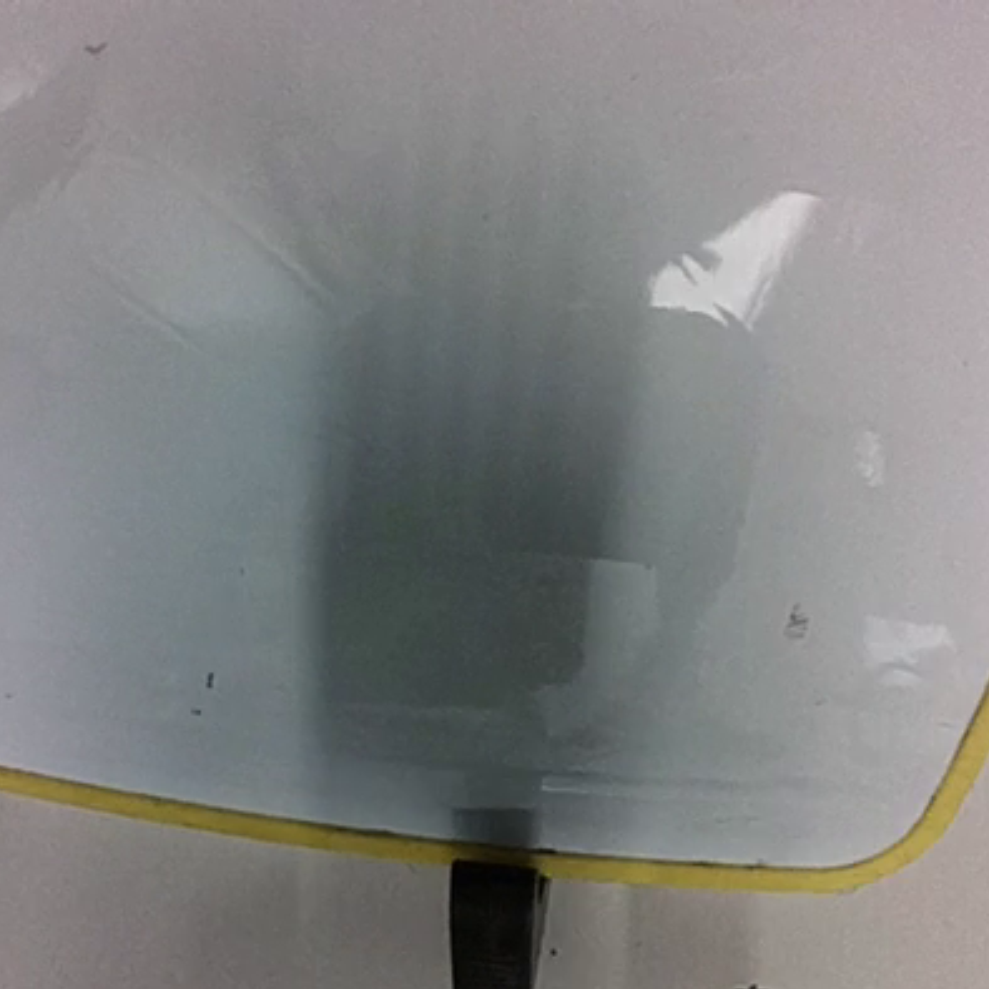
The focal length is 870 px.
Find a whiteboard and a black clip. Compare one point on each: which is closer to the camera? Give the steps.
Whiteboard: pixel (443, 377), depth ≈ 9.4 cm
Black clip: pixel (498, 937), depth ≈ 13.1 cm
Comparison: 9.4 < 13.1
Closer: whiteboard
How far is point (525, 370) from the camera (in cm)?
9.3
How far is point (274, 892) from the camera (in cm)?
15.8
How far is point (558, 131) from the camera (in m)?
0.079
